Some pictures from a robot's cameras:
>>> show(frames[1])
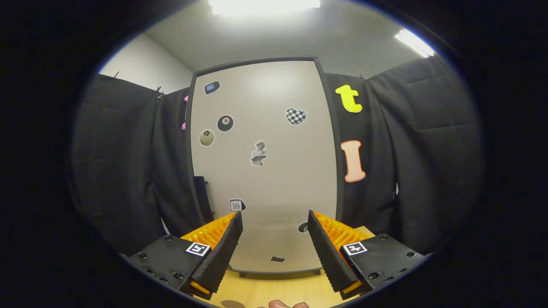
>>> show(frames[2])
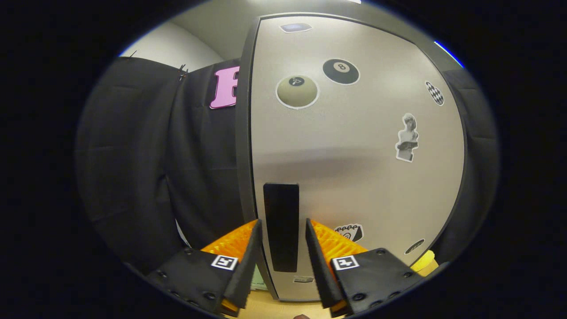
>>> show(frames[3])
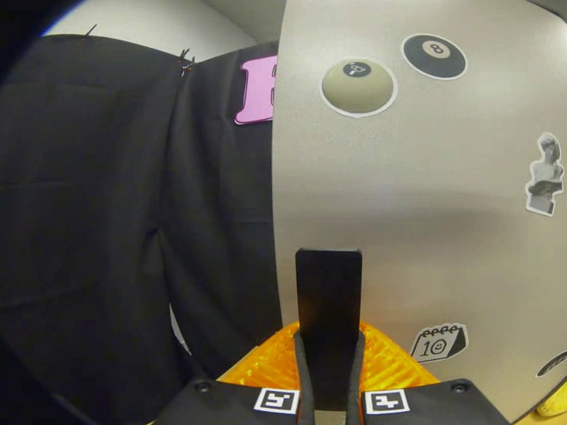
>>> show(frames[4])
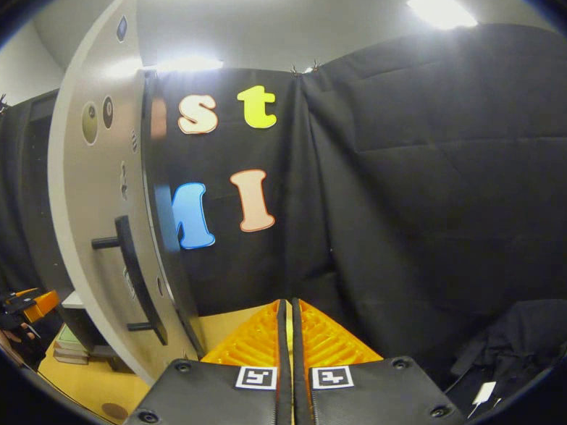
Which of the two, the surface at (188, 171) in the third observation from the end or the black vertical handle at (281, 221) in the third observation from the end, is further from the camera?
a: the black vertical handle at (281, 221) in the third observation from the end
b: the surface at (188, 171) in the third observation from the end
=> b
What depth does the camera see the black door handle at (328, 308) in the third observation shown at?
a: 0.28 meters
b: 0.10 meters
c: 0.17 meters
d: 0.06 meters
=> b
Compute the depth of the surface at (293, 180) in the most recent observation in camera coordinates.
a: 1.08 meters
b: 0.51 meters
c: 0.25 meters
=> a
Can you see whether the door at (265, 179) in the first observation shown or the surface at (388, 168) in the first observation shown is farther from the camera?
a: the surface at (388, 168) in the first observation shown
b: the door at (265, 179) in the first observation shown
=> a
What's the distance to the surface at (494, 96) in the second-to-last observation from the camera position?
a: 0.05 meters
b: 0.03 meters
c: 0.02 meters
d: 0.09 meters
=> d
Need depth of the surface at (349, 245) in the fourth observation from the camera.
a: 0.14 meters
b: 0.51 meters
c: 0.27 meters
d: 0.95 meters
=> d
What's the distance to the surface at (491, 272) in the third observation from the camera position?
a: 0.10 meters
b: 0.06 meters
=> a
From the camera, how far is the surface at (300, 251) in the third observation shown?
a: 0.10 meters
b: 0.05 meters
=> a
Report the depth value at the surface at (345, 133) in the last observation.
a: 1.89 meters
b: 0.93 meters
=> b
